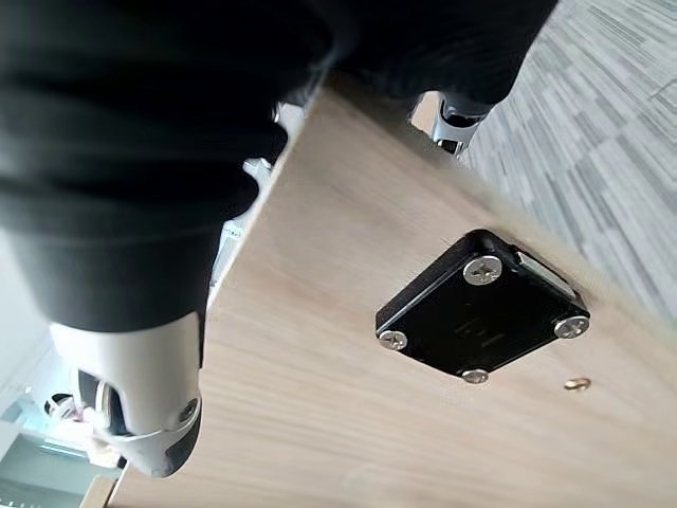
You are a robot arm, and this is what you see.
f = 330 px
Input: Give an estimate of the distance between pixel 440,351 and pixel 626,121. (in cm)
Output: Roughly 126.6 centimetres
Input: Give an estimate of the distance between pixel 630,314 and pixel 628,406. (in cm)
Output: Roughly 8.9 centimetres
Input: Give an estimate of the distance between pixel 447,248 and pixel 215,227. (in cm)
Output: Roughly 9.7 centimetres
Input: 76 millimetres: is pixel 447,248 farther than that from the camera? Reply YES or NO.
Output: YES
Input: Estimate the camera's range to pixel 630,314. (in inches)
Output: Roughly 6.0 inches
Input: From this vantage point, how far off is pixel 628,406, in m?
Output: Roughly 0.198 metres
